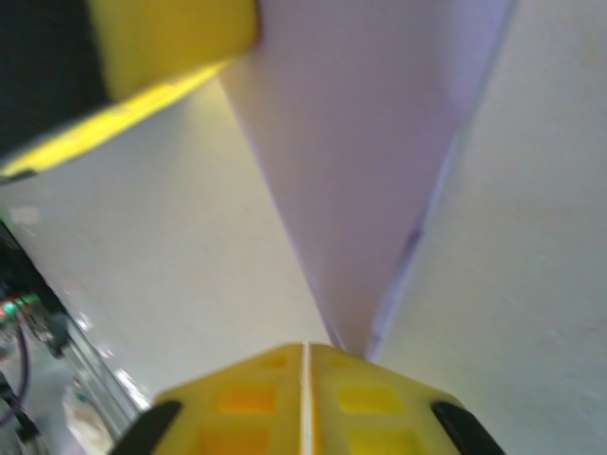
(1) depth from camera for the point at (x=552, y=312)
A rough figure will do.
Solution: That's 6cm.
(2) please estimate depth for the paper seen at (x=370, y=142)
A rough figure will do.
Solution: About 8cm.
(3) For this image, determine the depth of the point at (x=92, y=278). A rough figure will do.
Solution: Roughly 22cm from the viewpoint.
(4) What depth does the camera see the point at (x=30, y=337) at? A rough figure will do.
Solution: Maybe 39cm.
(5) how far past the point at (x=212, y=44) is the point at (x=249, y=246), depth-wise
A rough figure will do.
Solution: I'd say 4cm.
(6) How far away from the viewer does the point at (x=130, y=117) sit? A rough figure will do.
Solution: Depth: 8cm.
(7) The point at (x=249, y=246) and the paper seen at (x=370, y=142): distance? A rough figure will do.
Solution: 5cm or so.
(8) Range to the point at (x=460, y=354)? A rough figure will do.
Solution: 8cm or so.
